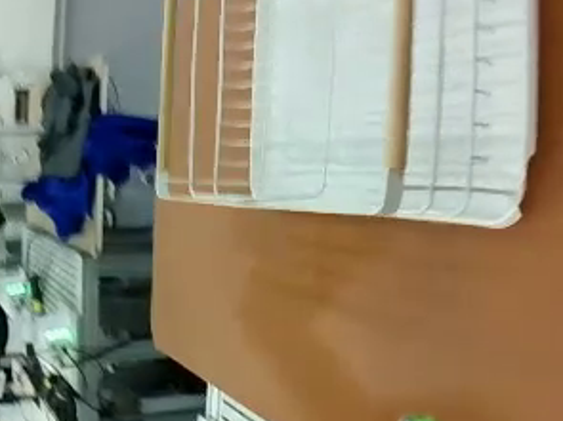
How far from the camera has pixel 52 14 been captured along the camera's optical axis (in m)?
5.153

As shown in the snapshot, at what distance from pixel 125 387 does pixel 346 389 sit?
179.3cm

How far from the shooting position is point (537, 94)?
51.4 cm

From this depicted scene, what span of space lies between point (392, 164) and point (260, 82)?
458 mm

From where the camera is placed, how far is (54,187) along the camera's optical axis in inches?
79.64

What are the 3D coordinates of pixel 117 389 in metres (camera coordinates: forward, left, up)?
(2.256, 0.555, -0.608)

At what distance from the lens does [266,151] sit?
86.5 centimetres

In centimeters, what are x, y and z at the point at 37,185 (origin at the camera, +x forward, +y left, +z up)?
(207.9, 76.1, 8.6)

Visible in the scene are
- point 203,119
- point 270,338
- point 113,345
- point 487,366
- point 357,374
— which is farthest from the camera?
point 113,345

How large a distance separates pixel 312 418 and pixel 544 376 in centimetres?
33.2

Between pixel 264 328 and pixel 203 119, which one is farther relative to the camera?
pixel 203 119

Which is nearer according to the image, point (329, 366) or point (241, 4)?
point (329, 366)

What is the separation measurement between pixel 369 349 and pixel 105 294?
1.520 metres

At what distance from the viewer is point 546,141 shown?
0.507 metres

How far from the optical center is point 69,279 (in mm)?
2102

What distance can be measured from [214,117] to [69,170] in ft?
3.650

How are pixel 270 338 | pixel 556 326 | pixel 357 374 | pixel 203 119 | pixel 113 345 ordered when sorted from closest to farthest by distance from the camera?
pixel 556 326 → pixel 357 374 → pixel 270 338 → pixel 203 119 → pixel 113 345

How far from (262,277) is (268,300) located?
0.032 meters

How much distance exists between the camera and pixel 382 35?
675 millimetres

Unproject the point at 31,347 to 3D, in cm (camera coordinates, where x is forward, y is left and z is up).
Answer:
(198.7, 76.0, -41.3)

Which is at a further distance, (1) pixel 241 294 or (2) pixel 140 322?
(2) pixel 140 322

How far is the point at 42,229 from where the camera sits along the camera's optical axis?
2.490m

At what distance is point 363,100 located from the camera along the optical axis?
2.294ft
